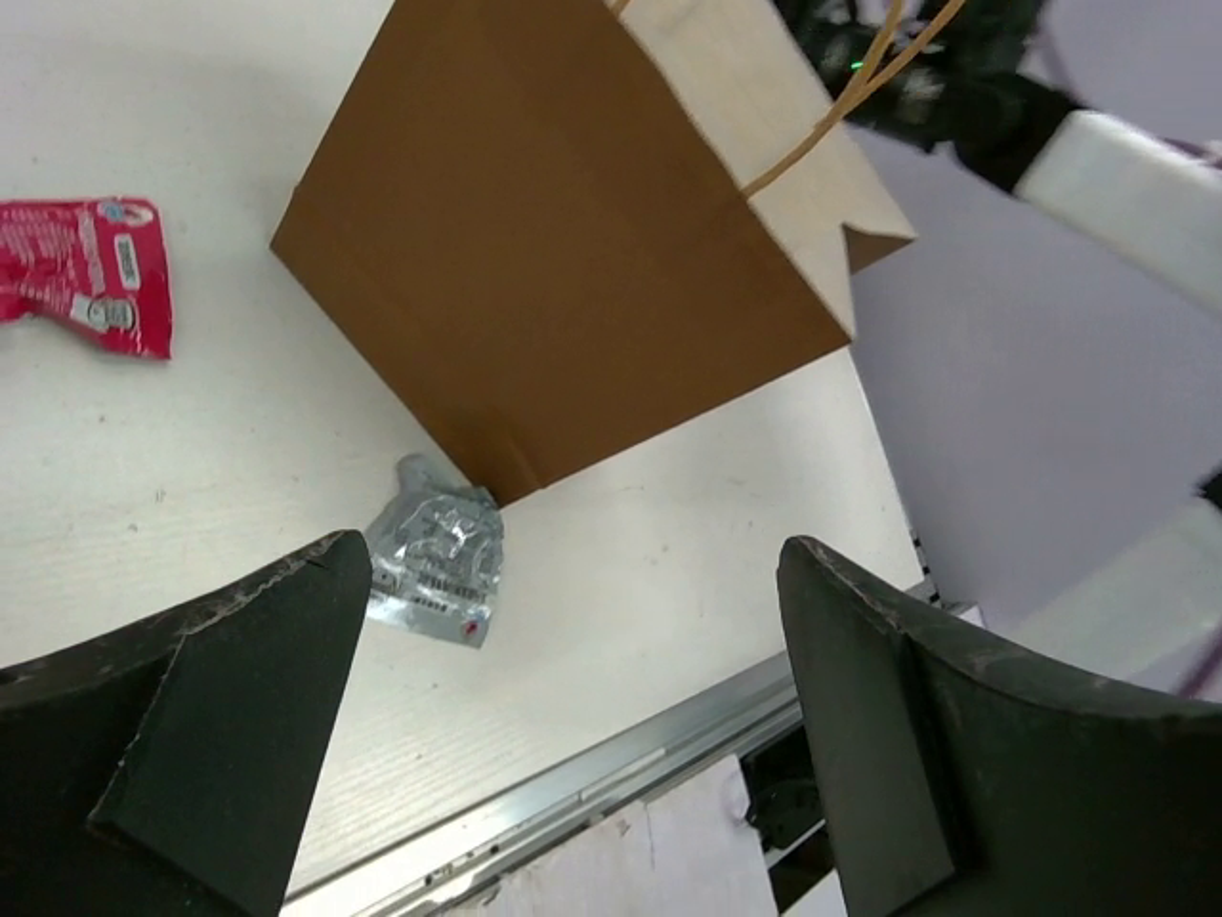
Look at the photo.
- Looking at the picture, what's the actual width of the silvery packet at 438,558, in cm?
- approx. 8.3 cm
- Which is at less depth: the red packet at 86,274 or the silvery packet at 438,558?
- the red packet
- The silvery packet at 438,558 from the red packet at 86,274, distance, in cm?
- approx. 22.8 cm
